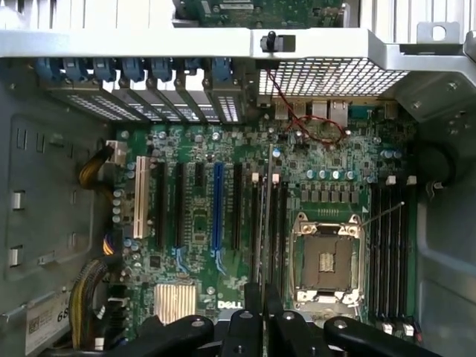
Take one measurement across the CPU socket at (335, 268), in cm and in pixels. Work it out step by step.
True size ≈ 7.6 cm
Edges: (290, 267), (363, 269)
Size in pixels = √((363 − 290)² + (269 − 267)²) = 73 px
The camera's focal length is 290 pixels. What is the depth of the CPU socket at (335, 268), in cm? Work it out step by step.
Distance = focal length × true size / size in pixels = 290 × 7.6 / 73 = 30.2 cm
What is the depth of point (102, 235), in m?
0.31
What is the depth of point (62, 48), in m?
0.17
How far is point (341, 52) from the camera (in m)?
0.16
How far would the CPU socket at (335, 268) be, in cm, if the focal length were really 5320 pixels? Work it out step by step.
Distance = focal length × true size / size in pixels = 5320 × 7.6 / 73 = 553.9 cm
